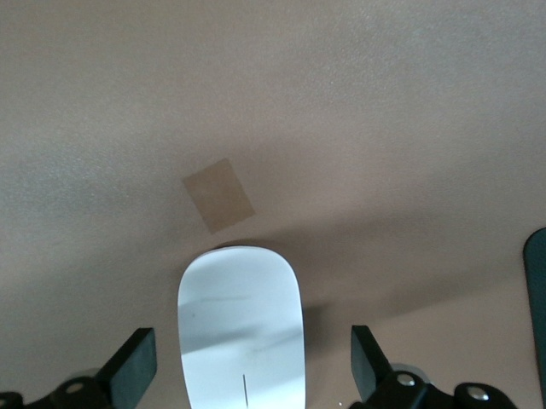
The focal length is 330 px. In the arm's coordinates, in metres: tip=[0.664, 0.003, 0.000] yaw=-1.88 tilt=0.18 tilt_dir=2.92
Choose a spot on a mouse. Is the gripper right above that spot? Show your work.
Mouse: pixel (242, 329)
Where the gripper would land: (254, 333)
Gap right in the picture ~ -0.005 m
Gap up in the picture ~ 0.007 m
Picture right, in the arm's axes = (cos(yaw), sin(yaw)) = (cos(-1.88), sin(-1.88)) = (-0.304, -0.953)
Picture up, in the arm's axes = (-sin(yaw), cos(yaw)) = (0.953, -0.304)
Move = gap right * picture right + gap up * picture up = -0.005 * (-0.304, -0.953) + 0.007 * (0.953, -0.304) = (0.008, 0.003) m
Target = tip + move = (0.664, 0.003) + (0.008, 0.003) = (0.672, 0.006) m
Length of the move = sqrt(0.008**2 + 0.003**2) = 0.009 m
Lined up (within 0.02 m)? 0.009 < 0.02, so yes
